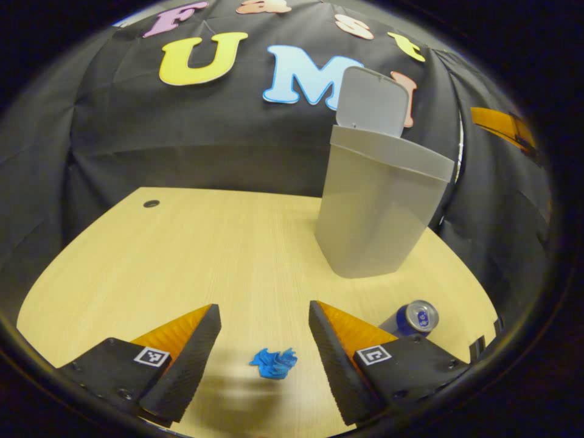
Input: Where along the depth axis is the spot at pixel (350, 318), counting from the camera in millimeters? Tell me briefly.
Output: Depth: 115 mm.
Input: Which one is farther, camera-wise: the spot at pixel (298, 341) or the spot at pixel (345, 220)? Tell me briefly.
Output: The spot at pixel (345, 220) is further.
Input: Relative to the camera, is the spot at pixel (136, 341) nearer than the spot at pixel (162, 149)?
Output: yes
Input: Could you estimate how much farther the spot at pixel (159, 173) is from the camera than the spot at pixel (356, 93) in millimeters? Tell me briefly.
Output: Something like 253 mm.
